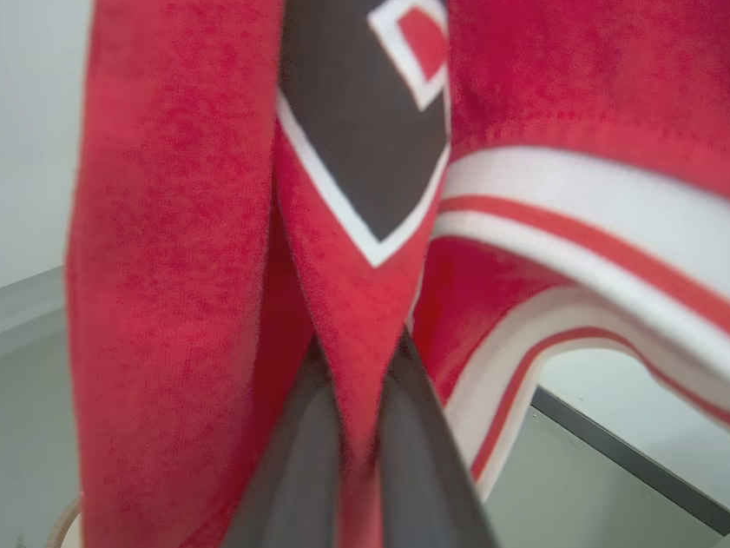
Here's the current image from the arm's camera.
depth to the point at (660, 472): 67.0 centimeters
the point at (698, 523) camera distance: 65.6 centimeters
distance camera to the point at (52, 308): 67.1 centimeters
